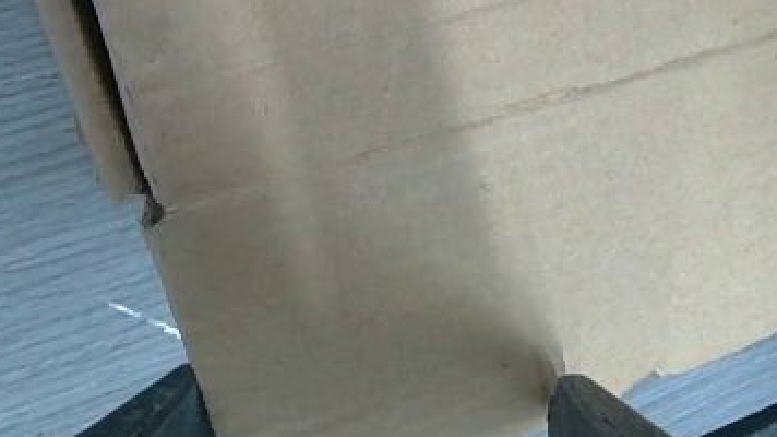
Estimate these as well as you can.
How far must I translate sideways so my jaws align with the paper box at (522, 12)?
Right: 0.022 m.
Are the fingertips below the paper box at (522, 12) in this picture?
Yes.
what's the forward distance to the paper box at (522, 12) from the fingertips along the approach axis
0.033 m.
